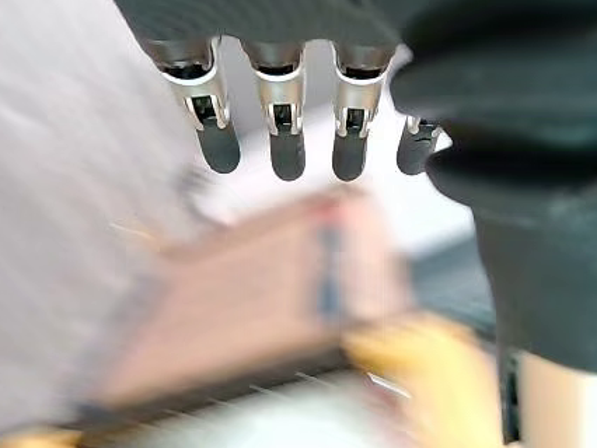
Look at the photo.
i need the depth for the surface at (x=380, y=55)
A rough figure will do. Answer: Measured from the camera, the surface at (x=380, y=55) is 11 cm away.
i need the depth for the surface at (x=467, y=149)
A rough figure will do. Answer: Measured from the camera, the surface at (x=467, y=149) is 6 cm away.
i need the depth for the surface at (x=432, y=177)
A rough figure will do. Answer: Measured from the camera, the surface at (x=432, y=177) is 7 cm away.
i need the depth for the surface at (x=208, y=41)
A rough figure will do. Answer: Measured from the camera, the surface at (x=208, y=41) is 9 cm away.
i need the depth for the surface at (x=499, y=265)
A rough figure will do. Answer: Measured from the camera, the surface at (x=499, y=265) is 6 cm away.
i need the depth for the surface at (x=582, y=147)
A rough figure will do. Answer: Measured from the camera, the surface at (x=582, y=147) is 5 cm away.
